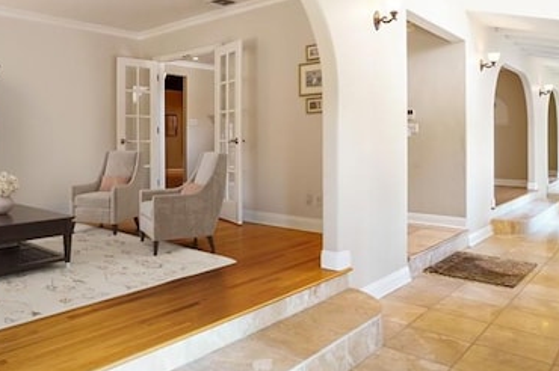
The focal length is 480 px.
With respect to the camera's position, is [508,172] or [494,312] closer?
[494,312]

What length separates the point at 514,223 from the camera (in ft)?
23.6

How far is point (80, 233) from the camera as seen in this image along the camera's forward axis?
4.98 meters

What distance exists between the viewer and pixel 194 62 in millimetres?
8892

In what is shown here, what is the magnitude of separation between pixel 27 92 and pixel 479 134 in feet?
18.8

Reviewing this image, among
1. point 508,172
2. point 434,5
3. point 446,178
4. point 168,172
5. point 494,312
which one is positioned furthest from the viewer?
point 508,172

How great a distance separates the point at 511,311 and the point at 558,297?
0.66m

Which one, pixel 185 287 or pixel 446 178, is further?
pixel 446 178

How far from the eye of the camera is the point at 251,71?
5663 millimetres

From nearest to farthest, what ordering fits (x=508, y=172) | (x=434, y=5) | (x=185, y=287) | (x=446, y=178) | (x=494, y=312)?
(x=185, y=287) < (x=494, y=312) < (x=434, y=5) < (x=446, y=178) < (x=508, y=172)

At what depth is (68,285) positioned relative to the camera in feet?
10.7

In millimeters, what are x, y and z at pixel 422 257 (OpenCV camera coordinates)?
(1356, 673, 5004)

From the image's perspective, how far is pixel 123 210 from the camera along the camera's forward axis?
4873 mm

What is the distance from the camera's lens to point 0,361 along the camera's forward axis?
2184 millimetres

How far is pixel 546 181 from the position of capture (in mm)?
10451

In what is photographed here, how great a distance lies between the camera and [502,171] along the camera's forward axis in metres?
12.5

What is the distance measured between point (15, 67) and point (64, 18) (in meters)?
0.90

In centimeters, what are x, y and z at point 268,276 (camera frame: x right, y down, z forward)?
(-10, 64, 355)

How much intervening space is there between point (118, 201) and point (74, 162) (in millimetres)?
1811

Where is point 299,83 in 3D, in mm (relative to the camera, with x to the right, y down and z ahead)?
(209, -1131, 5296)

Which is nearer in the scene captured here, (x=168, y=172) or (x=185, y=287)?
(x=185, y=287)

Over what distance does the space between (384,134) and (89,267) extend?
261cm

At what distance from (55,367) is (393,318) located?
8.16ft
